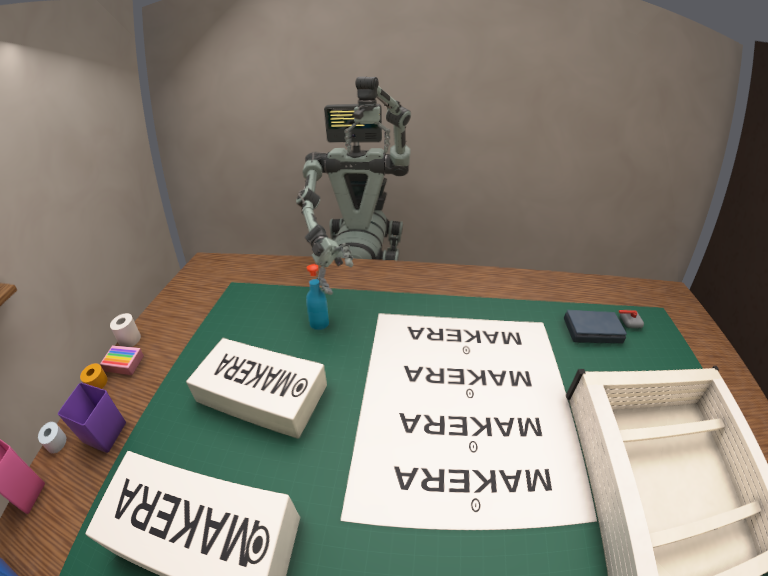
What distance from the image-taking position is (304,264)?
162.2 centimetres

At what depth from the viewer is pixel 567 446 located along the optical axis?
84.8 centimetres

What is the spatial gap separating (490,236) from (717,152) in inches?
75.51

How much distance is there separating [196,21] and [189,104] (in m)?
0.59

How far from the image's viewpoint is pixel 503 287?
1.48m

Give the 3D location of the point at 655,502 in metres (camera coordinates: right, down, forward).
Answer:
(0.688, 0.543, 0.662)

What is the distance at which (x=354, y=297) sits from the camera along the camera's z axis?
141.2 cm

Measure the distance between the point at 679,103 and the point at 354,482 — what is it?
9.142 ft

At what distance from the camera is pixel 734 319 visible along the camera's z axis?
1664mm

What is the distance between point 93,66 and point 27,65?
0.47m

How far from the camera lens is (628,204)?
2188 mm

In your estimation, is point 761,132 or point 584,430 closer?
point 584,430

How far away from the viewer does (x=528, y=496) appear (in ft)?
2.44

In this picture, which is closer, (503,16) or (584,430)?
(584,430)

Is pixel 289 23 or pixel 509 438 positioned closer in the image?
pixel 509 438

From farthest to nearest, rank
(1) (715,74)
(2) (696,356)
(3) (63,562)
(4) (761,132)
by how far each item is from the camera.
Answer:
1. (1) (715,74)
2. (4) (761,132)
3. (2) (696,356)
4. (3) (63,562)

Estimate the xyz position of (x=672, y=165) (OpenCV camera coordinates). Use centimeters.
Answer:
(200.6, -85.2, 196.7)

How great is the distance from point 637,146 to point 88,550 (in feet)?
10.44

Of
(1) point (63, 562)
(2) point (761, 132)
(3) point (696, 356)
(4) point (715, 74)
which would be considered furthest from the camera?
(4) point (715, 74)

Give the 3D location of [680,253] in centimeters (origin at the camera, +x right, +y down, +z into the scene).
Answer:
(235.5, -27.4, 231.8)

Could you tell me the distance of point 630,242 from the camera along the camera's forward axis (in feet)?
7.69

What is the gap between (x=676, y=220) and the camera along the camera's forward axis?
218.0 cm

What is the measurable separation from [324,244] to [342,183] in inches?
28.26
